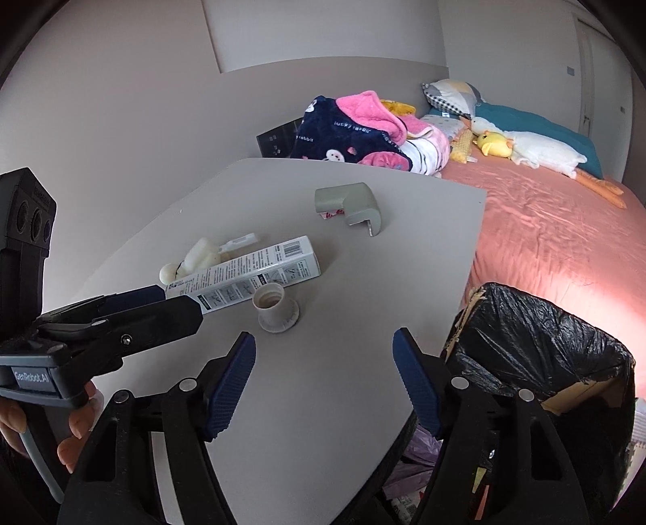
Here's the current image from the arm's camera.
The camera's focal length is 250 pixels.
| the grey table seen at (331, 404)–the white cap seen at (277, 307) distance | 7.3 cm |
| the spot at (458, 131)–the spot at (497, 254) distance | 88.1 cm |
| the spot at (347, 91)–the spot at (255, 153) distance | 45.5 cm |
